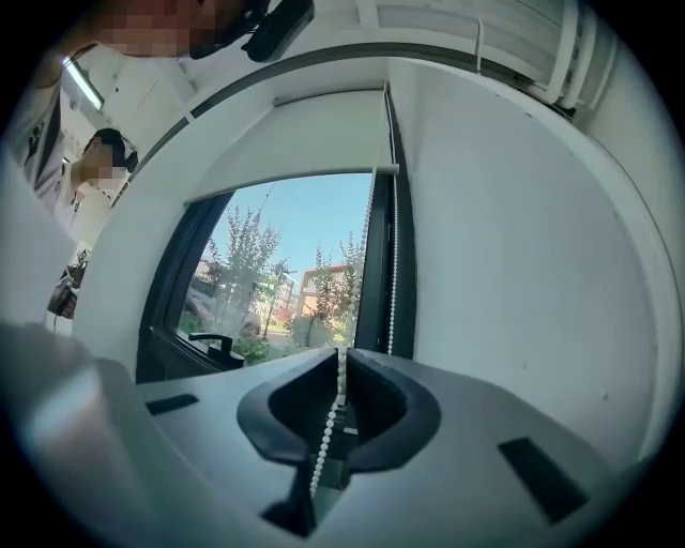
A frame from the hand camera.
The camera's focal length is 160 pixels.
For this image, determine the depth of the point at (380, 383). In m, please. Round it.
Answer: 0.07 m
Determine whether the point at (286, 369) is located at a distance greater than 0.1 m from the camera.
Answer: no
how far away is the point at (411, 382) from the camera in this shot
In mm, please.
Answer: 58 mm
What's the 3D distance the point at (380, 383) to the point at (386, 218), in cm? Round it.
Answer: 32 cm
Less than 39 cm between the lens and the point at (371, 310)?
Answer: yes
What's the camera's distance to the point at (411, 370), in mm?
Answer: 68 mm
